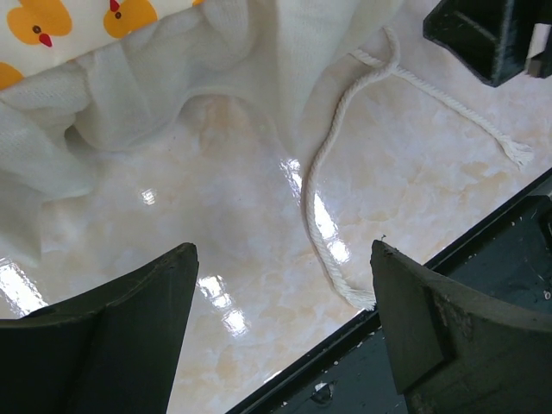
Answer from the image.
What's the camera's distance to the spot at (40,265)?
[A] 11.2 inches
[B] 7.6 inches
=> B
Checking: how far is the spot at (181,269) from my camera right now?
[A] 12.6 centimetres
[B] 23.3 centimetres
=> A
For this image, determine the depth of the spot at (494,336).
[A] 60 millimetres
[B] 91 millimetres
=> A
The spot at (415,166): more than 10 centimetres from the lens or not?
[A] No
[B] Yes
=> B
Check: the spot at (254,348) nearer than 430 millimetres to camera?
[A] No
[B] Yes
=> B
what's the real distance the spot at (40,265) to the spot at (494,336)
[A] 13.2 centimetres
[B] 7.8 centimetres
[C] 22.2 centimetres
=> C
